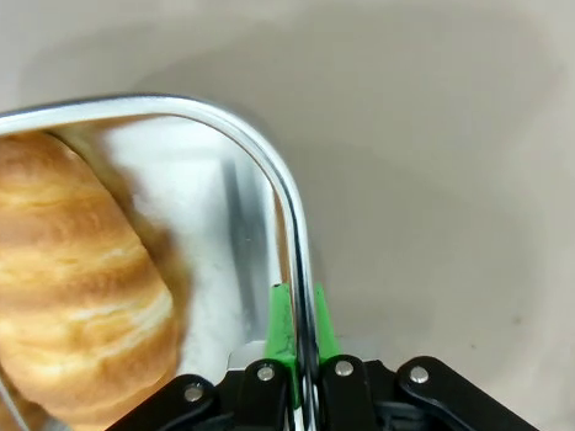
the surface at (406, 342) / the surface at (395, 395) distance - 10.9 cm
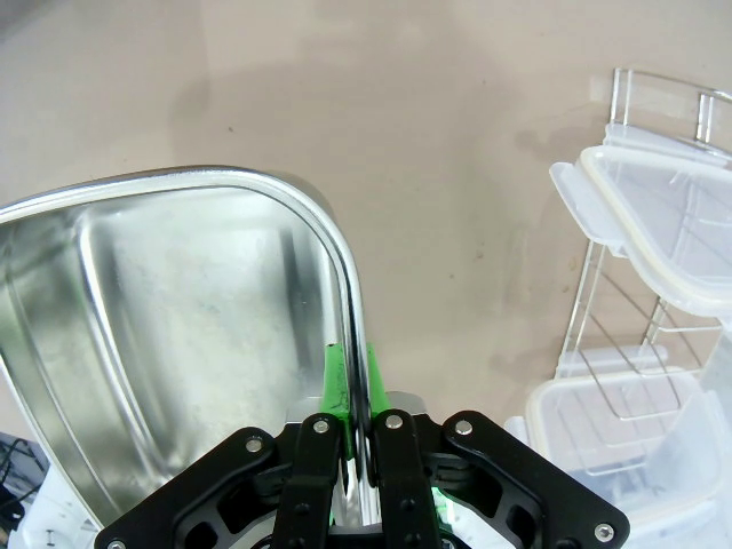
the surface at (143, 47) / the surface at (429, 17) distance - 20.0 cm
